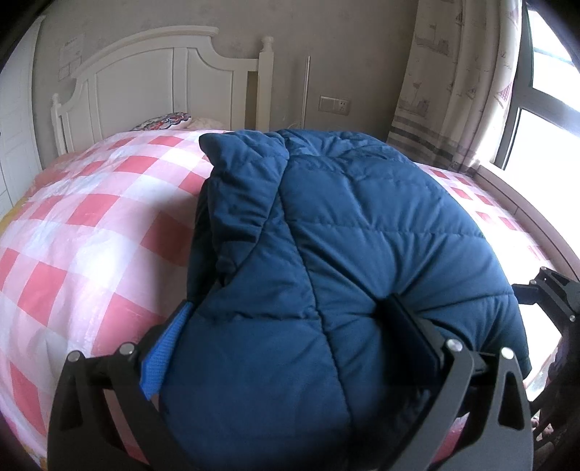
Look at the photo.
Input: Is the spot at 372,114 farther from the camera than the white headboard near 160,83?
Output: yes
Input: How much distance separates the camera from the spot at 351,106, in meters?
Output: 1.032 meters
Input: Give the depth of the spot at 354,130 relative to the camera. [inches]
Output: 44.2 inches
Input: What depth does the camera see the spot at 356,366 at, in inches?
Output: 3.3 inches
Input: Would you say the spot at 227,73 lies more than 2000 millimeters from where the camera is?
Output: no
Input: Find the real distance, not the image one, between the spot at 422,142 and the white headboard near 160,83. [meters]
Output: 1.327 meters
